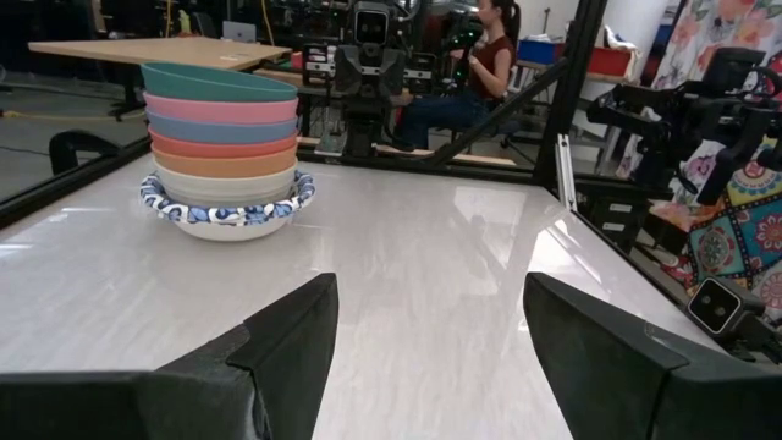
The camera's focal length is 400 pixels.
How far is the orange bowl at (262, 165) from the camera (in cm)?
41.5
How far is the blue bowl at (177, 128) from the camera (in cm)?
40.0
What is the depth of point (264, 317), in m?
0.078
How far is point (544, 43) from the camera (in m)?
3.379
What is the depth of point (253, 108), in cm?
39.2
